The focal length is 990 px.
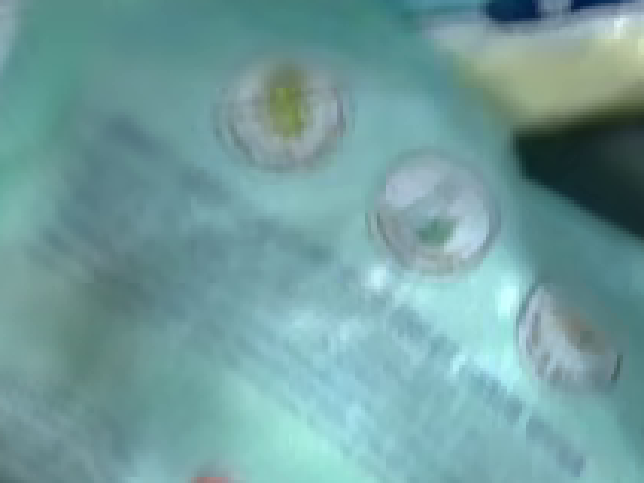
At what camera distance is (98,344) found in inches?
4.56

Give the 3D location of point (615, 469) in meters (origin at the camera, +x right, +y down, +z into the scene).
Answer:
(0.033, 0.026, 0.107)

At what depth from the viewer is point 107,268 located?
114 millimetres

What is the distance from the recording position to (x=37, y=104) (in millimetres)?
112

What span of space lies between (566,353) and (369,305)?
23mm

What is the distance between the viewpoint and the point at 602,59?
0.373 feet

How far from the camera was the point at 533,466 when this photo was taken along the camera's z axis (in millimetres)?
107

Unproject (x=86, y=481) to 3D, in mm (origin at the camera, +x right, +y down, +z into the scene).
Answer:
(-27, 28, 121)

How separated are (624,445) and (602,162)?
4.1cm

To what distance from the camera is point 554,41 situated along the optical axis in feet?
0.370

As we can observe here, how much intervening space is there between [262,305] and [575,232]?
3.8 centimetres

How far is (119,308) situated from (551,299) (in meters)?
0.048

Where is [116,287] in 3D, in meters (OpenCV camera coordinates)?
(-0.022, 0.005, 0.114)

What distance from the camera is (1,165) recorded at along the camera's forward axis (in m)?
0.115

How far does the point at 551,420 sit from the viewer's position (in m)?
0.107

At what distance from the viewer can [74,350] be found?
0.384ft
